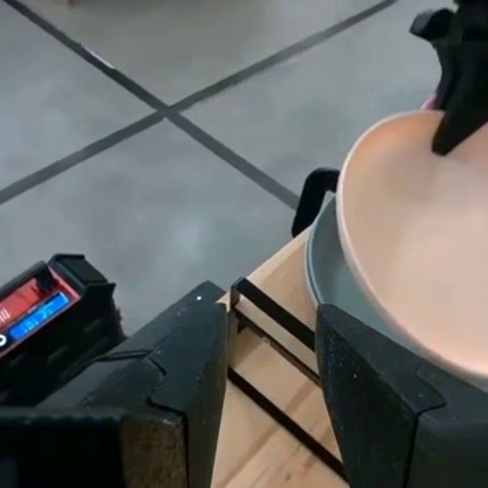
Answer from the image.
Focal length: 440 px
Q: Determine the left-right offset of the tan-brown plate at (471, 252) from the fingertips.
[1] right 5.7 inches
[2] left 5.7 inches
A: [1] right 5.7 inches
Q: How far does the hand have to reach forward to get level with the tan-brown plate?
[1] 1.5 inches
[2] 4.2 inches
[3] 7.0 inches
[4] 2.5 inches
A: [3] 7.0 inches
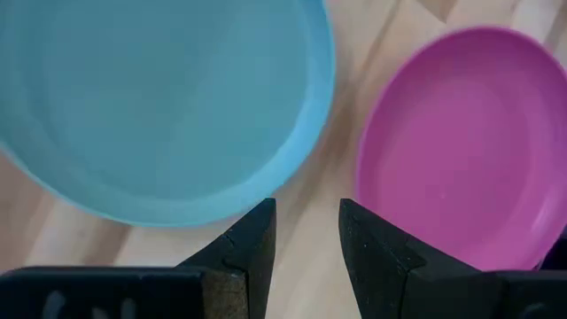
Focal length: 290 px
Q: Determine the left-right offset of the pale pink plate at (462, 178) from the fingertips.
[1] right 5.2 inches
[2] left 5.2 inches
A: [1] right 5.2 inches
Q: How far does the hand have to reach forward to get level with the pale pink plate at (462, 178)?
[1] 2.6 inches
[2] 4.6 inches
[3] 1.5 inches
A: [2] 4.6 inches
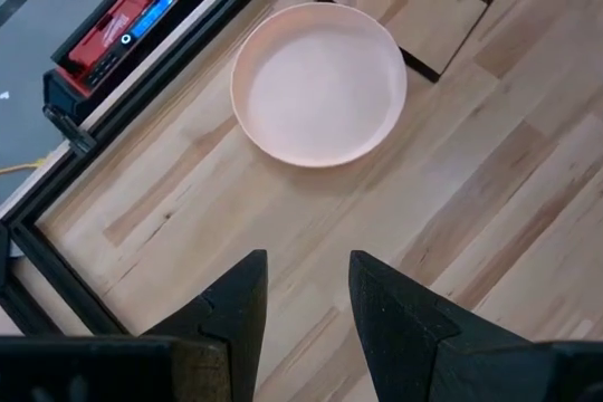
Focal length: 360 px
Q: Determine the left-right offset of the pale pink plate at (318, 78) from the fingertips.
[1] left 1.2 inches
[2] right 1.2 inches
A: [2] right 1.2 inches
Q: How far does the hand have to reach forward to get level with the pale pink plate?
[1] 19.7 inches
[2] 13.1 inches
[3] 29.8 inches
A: [2] 13.1 inches
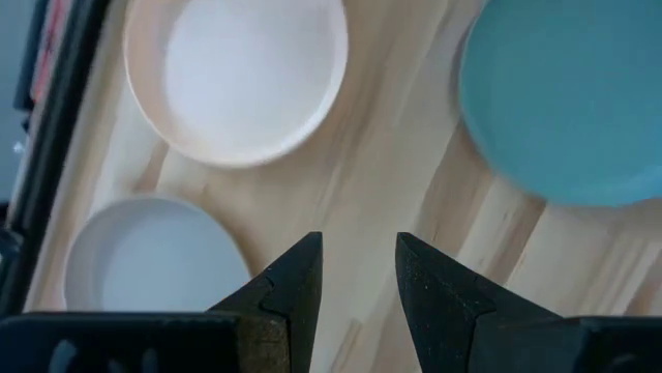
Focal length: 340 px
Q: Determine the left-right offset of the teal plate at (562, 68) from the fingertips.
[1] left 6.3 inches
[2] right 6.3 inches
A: [2] right 6.3 inches
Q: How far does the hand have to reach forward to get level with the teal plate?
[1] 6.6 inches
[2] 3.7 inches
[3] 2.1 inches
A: [1] 6.6 inches
